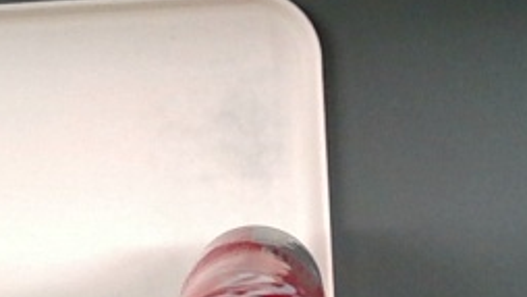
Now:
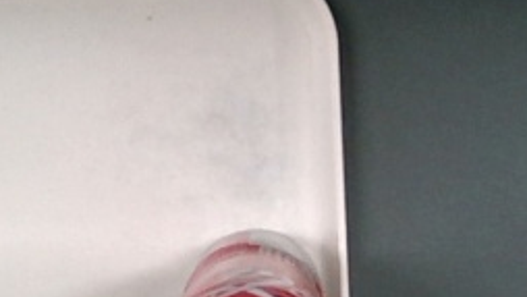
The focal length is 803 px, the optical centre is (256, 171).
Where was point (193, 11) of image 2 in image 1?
[208, 31]
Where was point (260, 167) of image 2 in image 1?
[261, 153]
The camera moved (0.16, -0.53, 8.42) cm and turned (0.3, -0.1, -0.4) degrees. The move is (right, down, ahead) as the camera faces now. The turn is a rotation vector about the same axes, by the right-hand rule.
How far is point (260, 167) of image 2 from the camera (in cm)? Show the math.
Same point in image 1: (261, 153)
Lens distortion: small
With the camera's turn undone = (261, 153) rotated by (-0.3, 0.1, 0.4) degrees = (263, 157)
Parallax in y = 157 - 167 = -10 px
Pixels from centre = 157 - 171 = -14 px
Depth = (focal length * move down - pixels from centre * move ahead) / parallax = (803 * (-0.53) - (-14) * 8.42) / (-10) = (-425.59 - (-117.88)) / (-10) = -307.71 / (-10) = 30.8 cm
